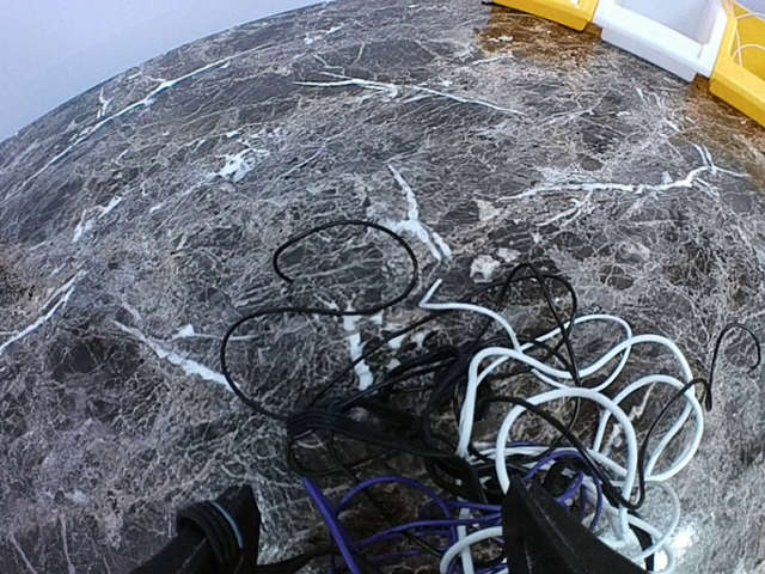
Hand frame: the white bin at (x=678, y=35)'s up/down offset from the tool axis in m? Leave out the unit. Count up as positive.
0.195
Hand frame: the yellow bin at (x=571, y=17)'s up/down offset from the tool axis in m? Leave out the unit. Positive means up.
0.204
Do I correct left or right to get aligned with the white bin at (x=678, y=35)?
right
